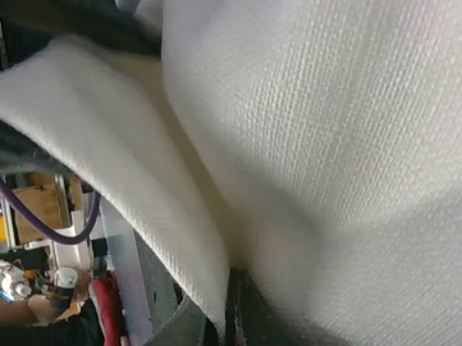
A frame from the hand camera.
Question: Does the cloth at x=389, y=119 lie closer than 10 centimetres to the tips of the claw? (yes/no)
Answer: Yes

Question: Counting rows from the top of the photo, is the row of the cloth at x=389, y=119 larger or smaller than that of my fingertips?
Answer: Smaller

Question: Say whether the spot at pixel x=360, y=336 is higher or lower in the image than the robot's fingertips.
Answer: Lower

